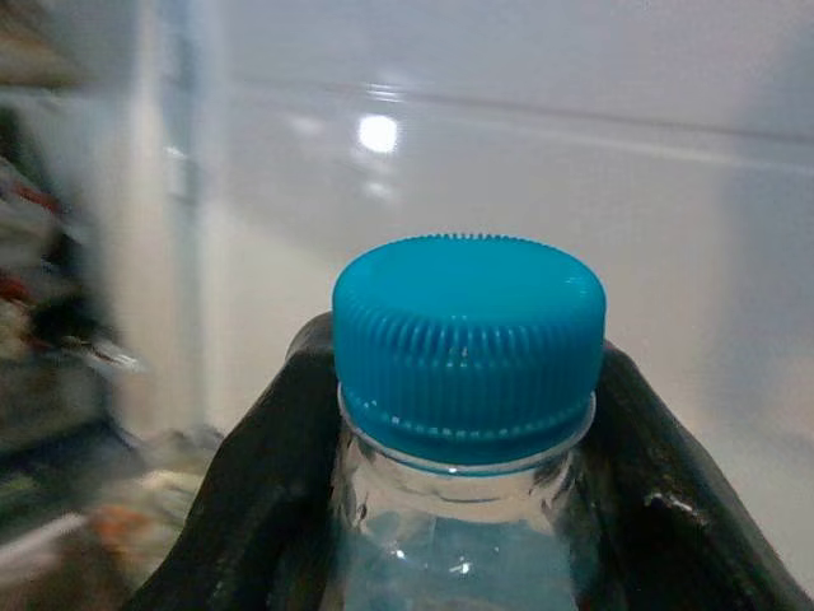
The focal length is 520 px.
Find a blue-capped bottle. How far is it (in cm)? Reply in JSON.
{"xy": [467, 336], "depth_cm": 5.5}
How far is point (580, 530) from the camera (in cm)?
6.6
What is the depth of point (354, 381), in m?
0.061
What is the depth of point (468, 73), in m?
0.222
